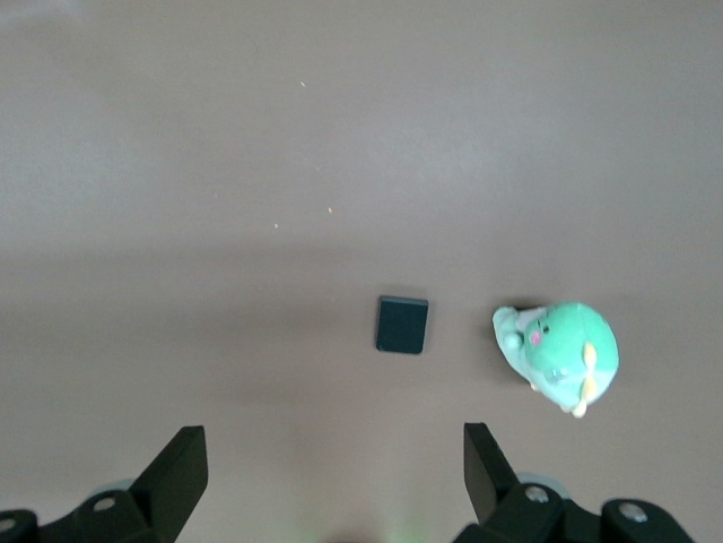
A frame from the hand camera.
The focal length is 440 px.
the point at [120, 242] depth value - 658 millimeters
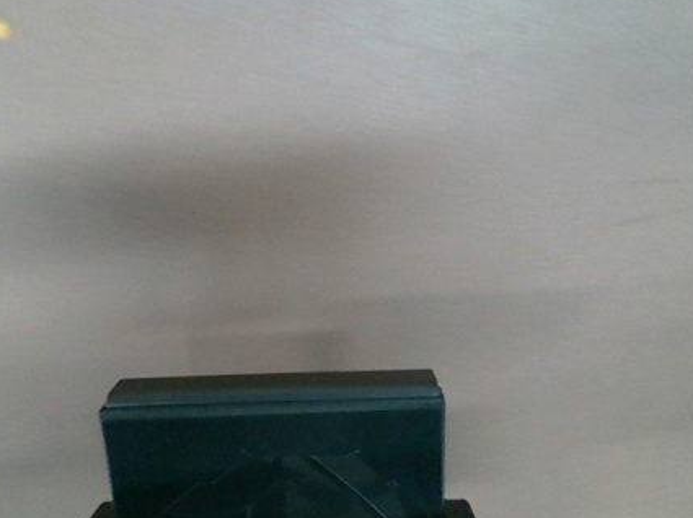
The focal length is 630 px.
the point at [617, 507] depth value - 213 millimeters
